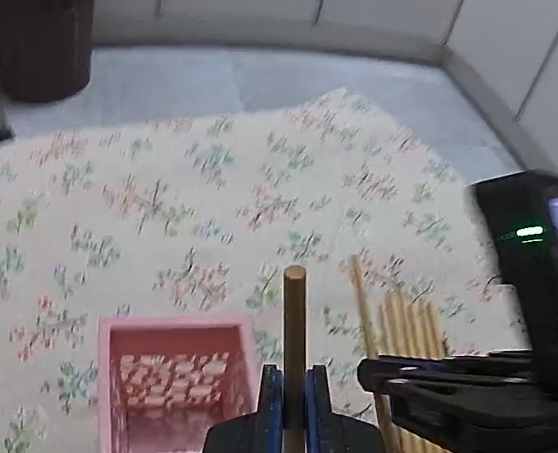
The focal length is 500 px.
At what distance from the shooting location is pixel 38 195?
0.412 m

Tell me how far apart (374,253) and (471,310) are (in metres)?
0.101

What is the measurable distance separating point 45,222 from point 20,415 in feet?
0.565

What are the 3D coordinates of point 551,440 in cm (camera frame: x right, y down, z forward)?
(8.8, 6.8, 13.3)

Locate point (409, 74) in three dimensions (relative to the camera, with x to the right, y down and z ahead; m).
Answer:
(0.366, -0.437, 1.339)

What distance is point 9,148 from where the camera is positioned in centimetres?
45.6

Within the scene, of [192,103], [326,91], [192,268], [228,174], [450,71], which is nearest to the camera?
[192,268]

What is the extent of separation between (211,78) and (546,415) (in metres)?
1.096

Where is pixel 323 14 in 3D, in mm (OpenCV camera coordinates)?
(113, -558, 1221)

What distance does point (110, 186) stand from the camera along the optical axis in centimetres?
42.9

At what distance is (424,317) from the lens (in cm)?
39.8

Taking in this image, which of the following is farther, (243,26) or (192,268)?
(243,26)

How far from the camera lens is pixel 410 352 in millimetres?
372

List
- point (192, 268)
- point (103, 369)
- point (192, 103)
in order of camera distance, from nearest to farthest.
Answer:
1. point (103, 369)
2. point (192, 268)
3. point (192, 103)

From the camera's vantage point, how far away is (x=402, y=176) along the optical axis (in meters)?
0.515

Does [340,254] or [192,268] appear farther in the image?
[340,254]

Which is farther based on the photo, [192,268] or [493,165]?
[493,165]

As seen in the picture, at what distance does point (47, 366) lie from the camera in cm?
31.0

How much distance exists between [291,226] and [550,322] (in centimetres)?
30.5

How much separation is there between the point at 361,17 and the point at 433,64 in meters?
0.298

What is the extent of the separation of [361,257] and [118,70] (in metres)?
0.887

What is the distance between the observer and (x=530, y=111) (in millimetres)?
1051

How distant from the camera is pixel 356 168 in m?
0.508
